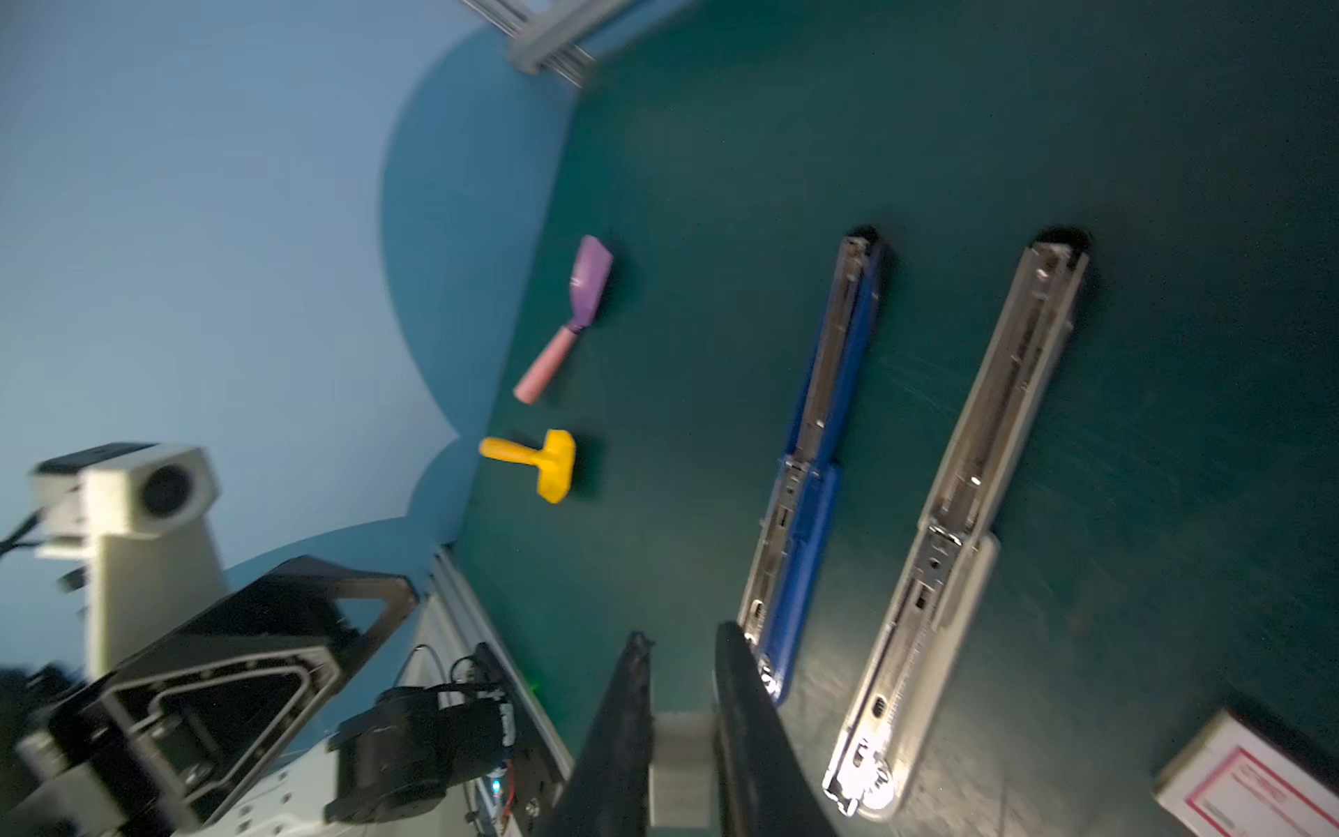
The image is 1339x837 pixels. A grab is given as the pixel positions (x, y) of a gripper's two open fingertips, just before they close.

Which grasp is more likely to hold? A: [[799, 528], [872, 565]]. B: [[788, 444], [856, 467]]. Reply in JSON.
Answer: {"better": "B", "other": "finger_hits_object"}

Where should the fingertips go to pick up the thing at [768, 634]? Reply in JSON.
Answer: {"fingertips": [[789, 390], [868, 509]]}

